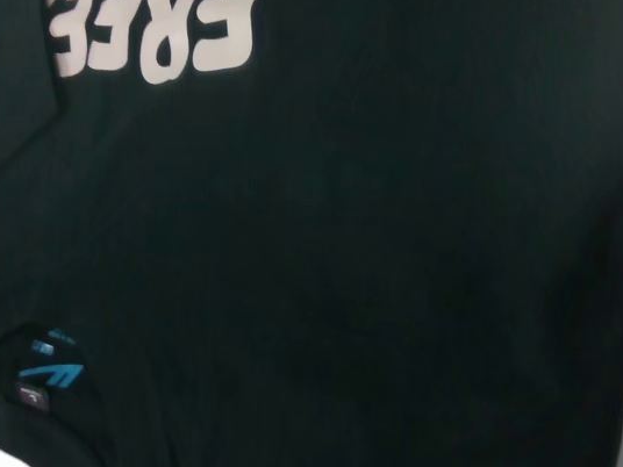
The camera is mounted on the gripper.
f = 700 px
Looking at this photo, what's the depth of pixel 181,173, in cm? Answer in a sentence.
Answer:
The z-distance from the camera to pixel 181,173 is 29 cm.
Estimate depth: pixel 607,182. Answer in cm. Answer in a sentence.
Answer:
Seen from the camera, pixel 607,182 lies at a depth of 19 cm.
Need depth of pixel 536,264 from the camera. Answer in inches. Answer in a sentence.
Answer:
From the lens, pixel 536,264 is about 8 in away.
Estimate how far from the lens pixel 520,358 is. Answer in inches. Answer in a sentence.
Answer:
The camera sees pixel 520,358 at a depth of 8 in.
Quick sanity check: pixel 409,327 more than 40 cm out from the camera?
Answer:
No.
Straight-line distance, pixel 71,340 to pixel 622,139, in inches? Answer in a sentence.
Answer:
Going straight from pixel 71,340 to pixel 622,139 covers 9 in.
